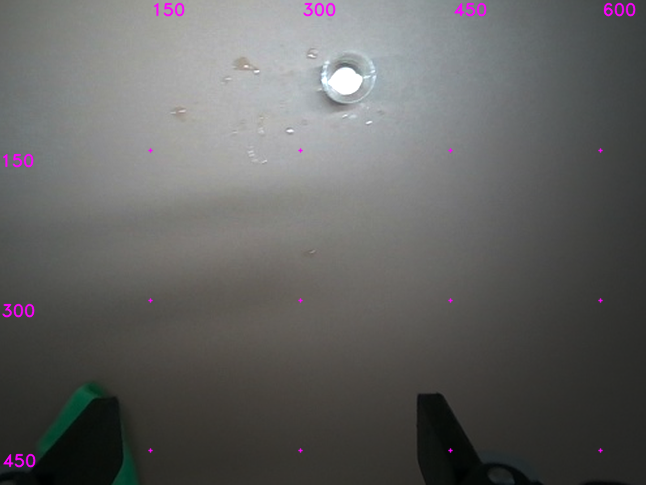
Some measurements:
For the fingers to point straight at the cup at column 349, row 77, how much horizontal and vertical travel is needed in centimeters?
Getting the TCP in line with the cup at column 349, row 77 takes 6.4 cm to the right and 16.7 cm up.
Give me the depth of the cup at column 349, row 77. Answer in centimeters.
The cup at column 349, row 77 sits 54.8 cm from the camera.
